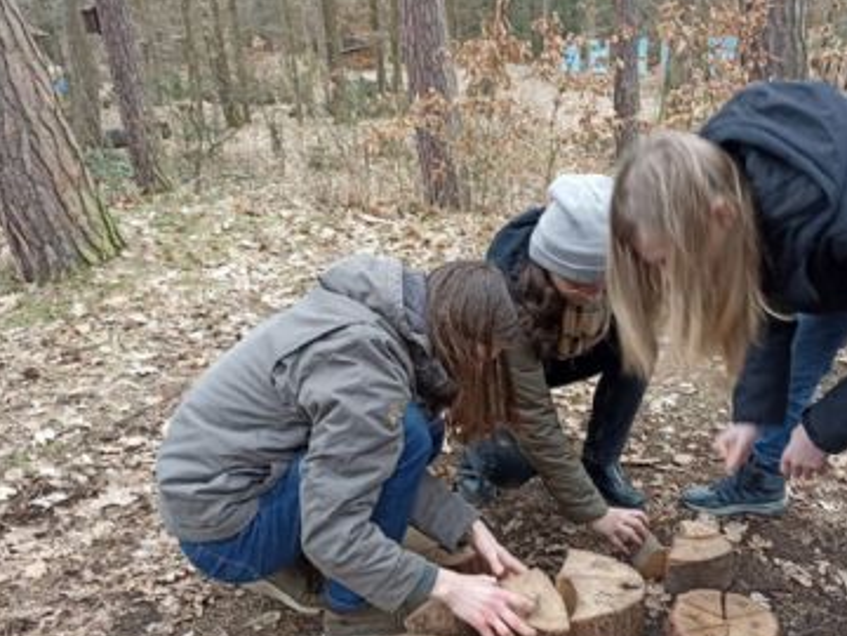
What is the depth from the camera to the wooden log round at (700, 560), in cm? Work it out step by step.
Edges: (700, 516), (700, 588)
True size across the view: about 21.2 cm
Size in the image = 588 - 516 = 72 px
Focal length: about 880 px
Depth = focal length * true size / size in the image = 880 * 21.2 / 72 = 259.1 cm
